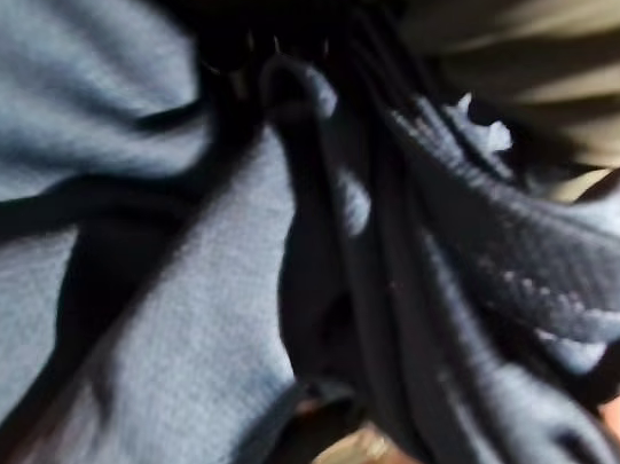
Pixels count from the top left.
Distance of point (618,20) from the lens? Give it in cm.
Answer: 4.9
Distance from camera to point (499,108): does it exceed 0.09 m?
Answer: no
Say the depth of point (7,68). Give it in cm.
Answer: 5.8
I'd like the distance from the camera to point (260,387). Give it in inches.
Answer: 2.3
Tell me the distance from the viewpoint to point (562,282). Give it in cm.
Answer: 5.3
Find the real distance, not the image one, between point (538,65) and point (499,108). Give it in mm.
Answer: 9
